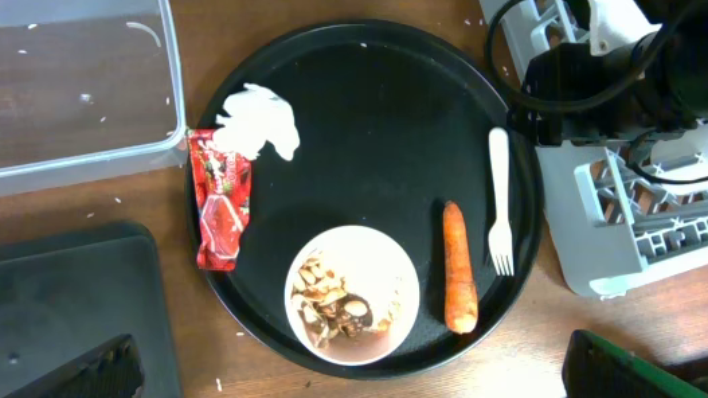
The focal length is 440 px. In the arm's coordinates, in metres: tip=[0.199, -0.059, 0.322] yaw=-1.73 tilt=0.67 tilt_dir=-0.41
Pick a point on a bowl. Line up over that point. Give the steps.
Bowl: at (355, 295)
Spot straight below the gripper: (290, 304)
Offset right in the picture ≈ 0.060 m
Offset up in the picture ≈ 0.009 m
Picture right, in the arm's axes = (cos(yaw), sin(yaw)) = (cos(-1.73), sin(-1.73)) = (-0.159, -0.987)
Picture up, in the arm's axes = (-sin(yaw), cos(yaw)) = (0.987, -0.159)
Move = offset right * picture right + offset up * picture up = 0.060 * (-0.159, -0.987) + 0.009 * (0.987, -0.159) = (-0.001, -0.061) m
Target = tip + move = (0.199, -0.059) + (-0.001, -0.061) = (0.198, -0.120) m
Length of the move = sqrt((-0.001)^2 + (-0.061)^2) = 0.061 m
Lined up already (within 0.02 m)? 0.061 >= 0.02, so no
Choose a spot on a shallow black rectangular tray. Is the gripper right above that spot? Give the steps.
Shallow black rectangular tray: at (35, 323)
Spot straight below the gripper: (290, 304)
Offset right in the picture ≈ -0.215 m
Offset up in the picture ≈ -0.018 m
Picture right, in the arm's axes = (cos(yaw), sin(yaw)) = (cos(-1.73), sin(-1.73)) = (-0.159, -0.987)
Picture up, in the arm's axes = (-sin(yaw), cos(yaw)) = (0.987, -0.159)
Move = offset right * picture right + offset up * picture up = -0.215 * (-0.159, -0.987) + (-0.018) * (0.987, -0.159) = (0.016, 0.215) m
Target = tip + move = (0.199, -0.059) + (0.016, 0.215) = (0.215, 0.156) m
Length of the move = sqrt(0.016^2 + 0.215^2) = 0.216 m
Lined up (within 0.02 m)? 0.216 >= 0.02, so no
